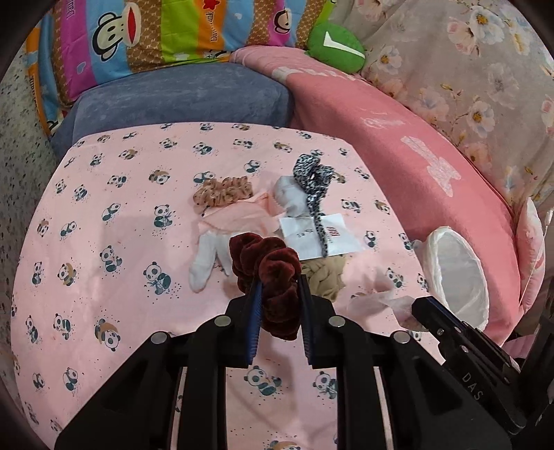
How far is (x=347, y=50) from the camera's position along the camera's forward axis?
82.1cm

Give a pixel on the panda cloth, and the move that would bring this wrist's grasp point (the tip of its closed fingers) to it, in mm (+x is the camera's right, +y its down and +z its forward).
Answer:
(104, 215), offset (-238, -51, 82)

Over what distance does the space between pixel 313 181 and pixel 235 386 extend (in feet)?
0.780

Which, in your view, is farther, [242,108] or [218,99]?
[242,108]

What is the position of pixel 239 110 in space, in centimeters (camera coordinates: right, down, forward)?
(-12.8, -34.8, 55.9)

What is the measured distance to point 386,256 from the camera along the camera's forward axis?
0.295 m

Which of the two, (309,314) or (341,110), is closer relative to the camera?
(309,314)

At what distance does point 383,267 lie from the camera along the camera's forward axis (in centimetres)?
28.2

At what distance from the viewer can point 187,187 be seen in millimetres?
272

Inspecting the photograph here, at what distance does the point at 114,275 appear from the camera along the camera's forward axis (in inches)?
7.10

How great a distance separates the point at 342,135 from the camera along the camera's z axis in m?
0.547

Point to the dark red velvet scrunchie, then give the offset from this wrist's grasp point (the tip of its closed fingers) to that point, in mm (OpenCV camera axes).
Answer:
(274,273), offset (-4, -11, -22)

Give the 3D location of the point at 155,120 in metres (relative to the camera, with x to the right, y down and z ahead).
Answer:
(-0.300, -0.255, 0.397)

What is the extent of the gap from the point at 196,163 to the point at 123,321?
24.4cm

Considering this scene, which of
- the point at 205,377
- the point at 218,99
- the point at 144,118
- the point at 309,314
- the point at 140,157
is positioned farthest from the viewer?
the point at 218,99

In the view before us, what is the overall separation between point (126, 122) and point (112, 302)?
410mm

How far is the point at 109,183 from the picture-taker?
0.792 feet

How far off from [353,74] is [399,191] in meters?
0.935

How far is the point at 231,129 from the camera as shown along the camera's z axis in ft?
1.231
